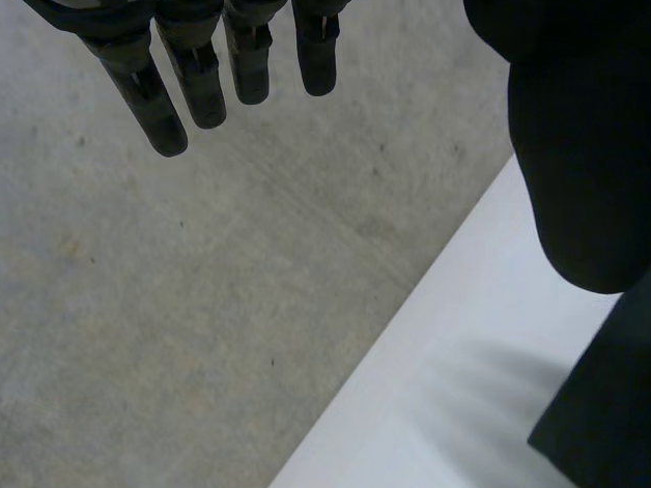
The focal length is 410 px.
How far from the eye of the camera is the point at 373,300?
59.4 centimetres

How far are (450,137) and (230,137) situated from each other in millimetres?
332

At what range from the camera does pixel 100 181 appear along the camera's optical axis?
0.545 m

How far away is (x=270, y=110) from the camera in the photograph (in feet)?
1.927

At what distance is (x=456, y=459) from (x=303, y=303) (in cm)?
33.0

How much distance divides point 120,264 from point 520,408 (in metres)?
0.496

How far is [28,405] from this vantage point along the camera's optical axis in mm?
515

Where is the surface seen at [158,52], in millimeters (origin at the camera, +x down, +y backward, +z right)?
(-271, -572, -236)

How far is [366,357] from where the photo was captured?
57.3cm

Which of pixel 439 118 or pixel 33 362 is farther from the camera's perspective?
pixel 439 118

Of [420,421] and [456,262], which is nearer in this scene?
[420,421]

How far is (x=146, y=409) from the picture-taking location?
0.536 meters

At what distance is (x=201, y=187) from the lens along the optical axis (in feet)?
1.856

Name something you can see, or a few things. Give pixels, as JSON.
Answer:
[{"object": "garment", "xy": [606, 429]}]

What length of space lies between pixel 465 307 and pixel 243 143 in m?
0.371

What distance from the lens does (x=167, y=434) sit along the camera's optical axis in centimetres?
53.9

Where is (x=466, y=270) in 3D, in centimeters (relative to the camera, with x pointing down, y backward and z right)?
(3.2, -48.1, 16.7)

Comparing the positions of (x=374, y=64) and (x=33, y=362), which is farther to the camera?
(x=374, y=64)
